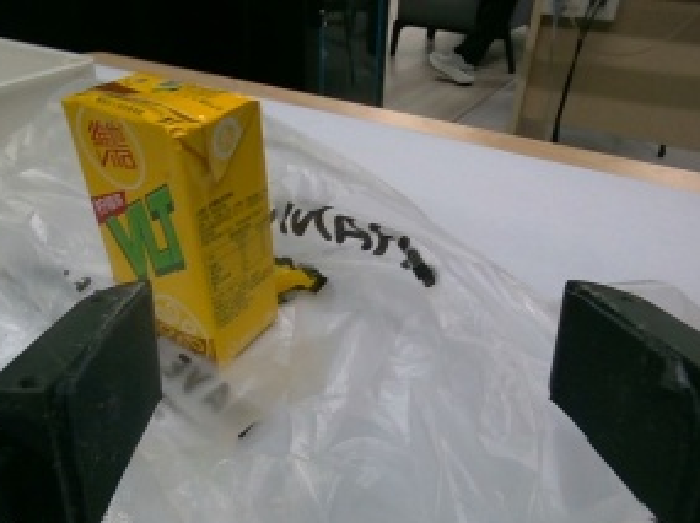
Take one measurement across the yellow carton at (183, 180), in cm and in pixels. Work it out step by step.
Real size ≈ 11.8 cm
Opposite edges: (150, 74), (237, 353)
Size in the image = √((237 - 150)² + (353 - 74)²) = 292 px
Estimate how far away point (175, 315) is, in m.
0.228
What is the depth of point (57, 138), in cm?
31.1
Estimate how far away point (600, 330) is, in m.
0.086
